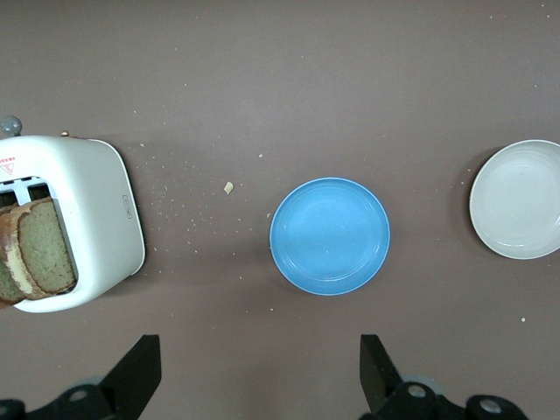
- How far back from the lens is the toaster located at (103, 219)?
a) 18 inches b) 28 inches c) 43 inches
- a) 18 inches
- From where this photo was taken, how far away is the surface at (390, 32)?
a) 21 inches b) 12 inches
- a) 21 inches
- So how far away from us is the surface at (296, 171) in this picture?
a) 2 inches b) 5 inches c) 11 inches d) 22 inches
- d) 22 inches
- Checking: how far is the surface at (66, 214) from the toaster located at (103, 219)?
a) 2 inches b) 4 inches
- a) 2 inches
